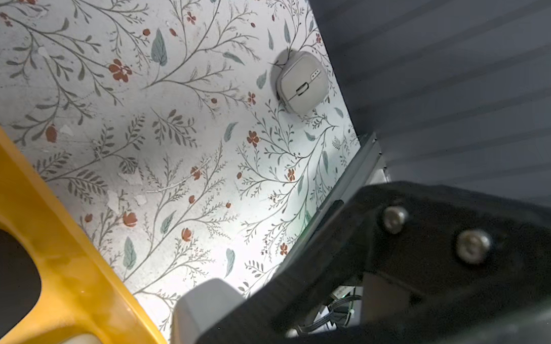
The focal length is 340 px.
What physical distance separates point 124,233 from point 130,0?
7.41 inches

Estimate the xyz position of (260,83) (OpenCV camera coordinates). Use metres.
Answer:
(-0.020, -0.098, 0.420)

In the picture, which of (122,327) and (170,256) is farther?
(170,256)

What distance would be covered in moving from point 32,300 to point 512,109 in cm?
64.3

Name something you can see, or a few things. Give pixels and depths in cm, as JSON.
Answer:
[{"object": "grey mouse", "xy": [303, 81], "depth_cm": 44.1}]

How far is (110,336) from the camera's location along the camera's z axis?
8.48 inches

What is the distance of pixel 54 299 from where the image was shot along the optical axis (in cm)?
20.3

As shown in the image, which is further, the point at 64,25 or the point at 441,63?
the point at 441,63

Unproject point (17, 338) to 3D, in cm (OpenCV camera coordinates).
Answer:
(-15.7, 9.5, 18.4)

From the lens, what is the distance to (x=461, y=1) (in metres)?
0.532

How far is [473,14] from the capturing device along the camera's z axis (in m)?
0.532

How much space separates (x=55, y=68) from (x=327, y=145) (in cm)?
37.0

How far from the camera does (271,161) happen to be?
413 mm

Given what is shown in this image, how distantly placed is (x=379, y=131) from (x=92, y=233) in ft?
1.816

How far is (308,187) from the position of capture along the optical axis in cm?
46.6

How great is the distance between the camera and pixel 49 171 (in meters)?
0.219

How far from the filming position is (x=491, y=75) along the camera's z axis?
0.554 metres
